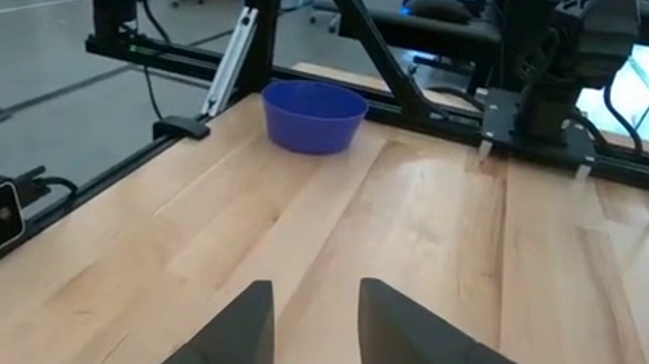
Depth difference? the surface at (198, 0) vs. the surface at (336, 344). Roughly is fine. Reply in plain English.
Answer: Approximately 495 cm.
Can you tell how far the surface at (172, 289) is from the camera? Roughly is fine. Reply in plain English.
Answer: About 33 cm from the camera.
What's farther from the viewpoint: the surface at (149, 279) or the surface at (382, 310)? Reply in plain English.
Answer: The surface at (149, 279).
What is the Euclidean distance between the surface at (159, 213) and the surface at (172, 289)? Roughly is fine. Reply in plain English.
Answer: The distance is about 10 cm.
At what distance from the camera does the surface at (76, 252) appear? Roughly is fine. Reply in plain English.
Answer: The surface at (76, 252) sits about 35 cm away.
